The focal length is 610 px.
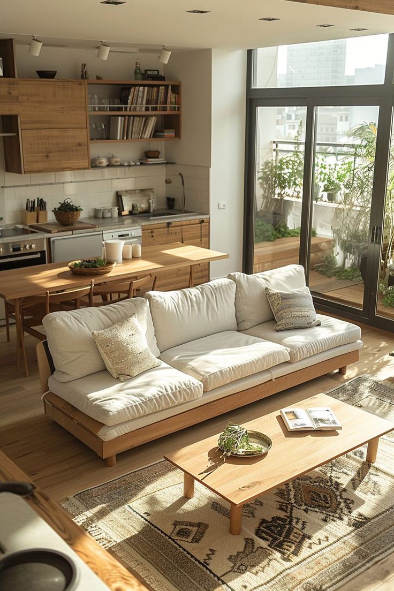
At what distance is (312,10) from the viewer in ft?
14.7

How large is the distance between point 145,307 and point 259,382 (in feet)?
3.51

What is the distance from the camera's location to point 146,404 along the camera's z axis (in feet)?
13.3

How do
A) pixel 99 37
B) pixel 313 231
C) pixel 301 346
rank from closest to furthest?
pixel 301 346 < pixel 99 37 < pixel 313 231

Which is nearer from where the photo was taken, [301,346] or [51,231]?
[301,346]

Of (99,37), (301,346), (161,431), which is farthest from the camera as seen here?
(99,37)

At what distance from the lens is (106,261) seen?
5750mm

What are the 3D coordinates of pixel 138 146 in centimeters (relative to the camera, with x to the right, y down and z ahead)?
(-78, -198, 813)

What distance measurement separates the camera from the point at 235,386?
463cm

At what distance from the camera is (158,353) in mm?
4812

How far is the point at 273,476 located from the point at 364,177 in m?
4.21

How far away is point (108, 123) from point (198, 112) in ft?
3.75

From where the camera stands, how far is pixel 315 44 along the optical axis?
6914mm

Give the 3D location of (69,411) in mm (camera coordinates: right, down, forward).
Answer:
(-869, 793, 4176)

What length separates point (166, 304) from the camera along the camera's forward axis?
4941 mm

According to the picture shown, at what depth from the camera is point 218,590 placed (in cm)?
301

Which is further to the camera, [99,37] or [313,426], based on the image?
[99,37]

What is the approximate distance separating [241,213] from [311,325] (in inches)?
123

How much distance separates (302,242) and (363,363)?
2.09 m

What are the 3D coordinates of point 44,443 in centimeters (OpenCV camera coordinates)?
(-108, 105, 436)

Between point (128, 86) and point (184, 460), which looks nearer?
point (184, 460)

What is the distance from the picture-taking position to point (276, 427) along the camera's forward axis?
3.90 m

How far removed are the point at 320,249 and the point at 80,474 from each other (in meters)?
4.38
